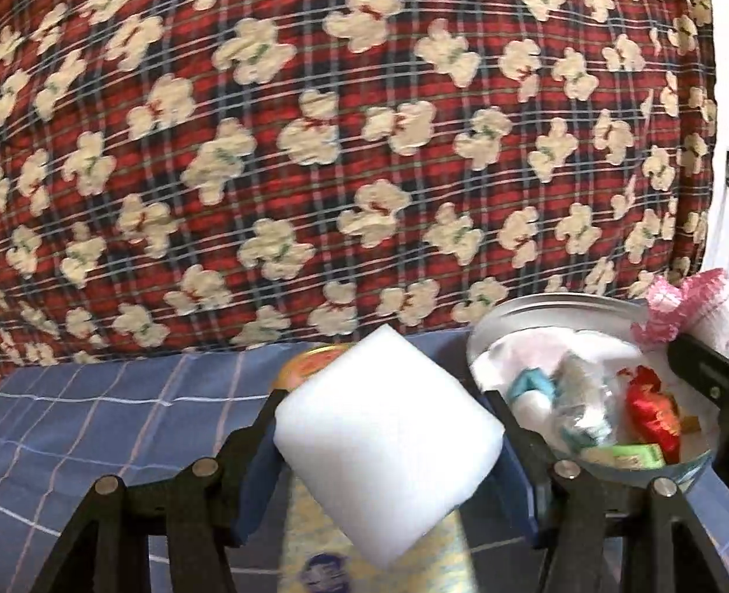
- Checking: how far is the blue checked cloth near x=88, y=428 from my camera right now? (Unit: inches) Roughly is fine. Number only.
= 11
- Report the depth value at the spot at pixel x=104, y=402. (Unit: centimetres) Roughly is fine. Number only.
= 33
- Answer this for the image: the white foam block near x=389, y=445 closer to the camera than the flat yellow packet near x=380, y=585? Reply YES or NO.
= YES
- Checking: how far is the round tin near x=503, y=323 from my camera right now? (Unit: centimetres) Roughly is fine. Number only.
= 37
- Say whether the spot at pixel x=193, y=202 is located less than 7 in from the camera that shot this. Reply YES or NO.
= NO
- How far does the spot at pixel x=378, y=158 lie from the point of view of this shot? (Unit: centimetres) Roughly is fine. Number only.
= 35
